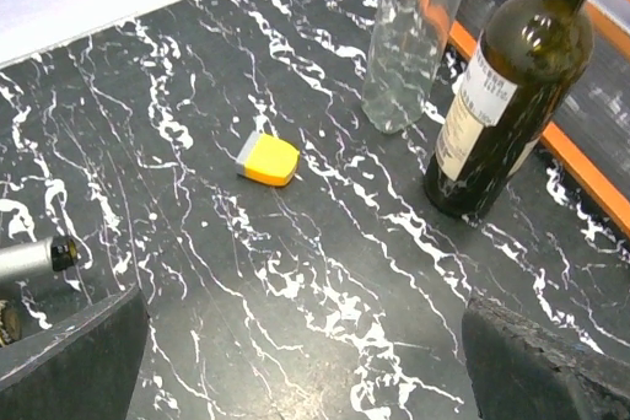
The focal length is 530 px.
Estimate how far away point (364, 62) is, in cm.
60.0
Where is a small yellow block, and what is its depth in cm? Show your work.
Location: (267, 161)
Edges: (240, 150), (295, 168)
Apparent span = √((295 − 240)² + (168 − 150)²) = 58 px
Physical span ≈ 5.6 cm
Distance from the camera = focal length × physical span / apparent span = 530 × 5.6 / 58 = 51.2 cm
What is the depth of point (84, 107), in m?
0.554
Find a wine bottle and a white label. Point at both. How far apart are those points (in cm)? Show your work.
Wine bottle: pixel (531, 59), depth ≈ 34.6 cm
White label: pixel (486, 90), depth ≈ 37.6 cm
Difference across the image ≈ 2.3 cm
Depth difference = 37.6 − 34.6 = 3.0 cm
Straight-line distance = √(difference across the image² + depth difference²) = √(2.3² + 3.0²) = 3.8 cm
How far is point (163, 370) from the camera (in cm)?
43.3
